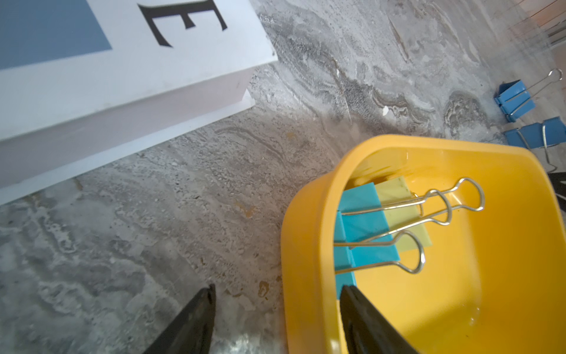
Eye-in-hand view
Estimate the true distance between the surface at <142, 109> and the shallow yellow plastic tray located at <429, 144>. -> Roughly 13.1 centimeters in a straight line.
Work out how far the surface at <82, 164> is from the surface at <332, 77>. -> Around 17.3 centimeters.
Next, the distance between the surface at <128, 156> and the surface at <151, 133>. -> 1.6 centimeters or so.
Depth to the shallow yellow plastic tray located at <429, 144>, please. -> Depth: 9.8 centimeters.
Taking depth into account, what's the distance between the surface at <500, 190> and the surface at <49, 293>? -> About 31.2 centimeters.
Compared with the surface at <500, 190>, is the surface at <128, 156> closer to the camera? -> Yes
